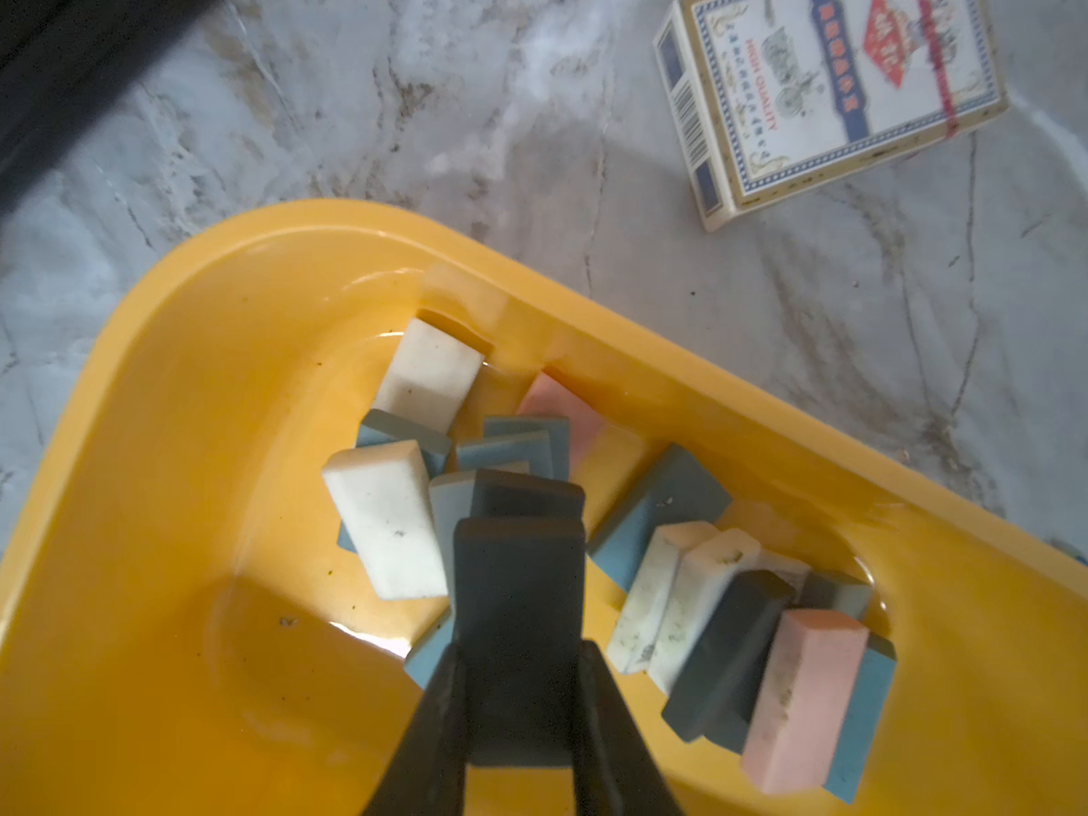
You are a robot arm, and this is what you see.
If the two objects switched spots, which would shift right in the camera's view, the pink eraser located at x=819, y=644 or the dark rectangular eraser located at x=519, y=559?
the dark rectangular eraser
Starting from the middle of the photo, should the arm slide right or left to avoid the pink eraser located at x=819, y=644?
left
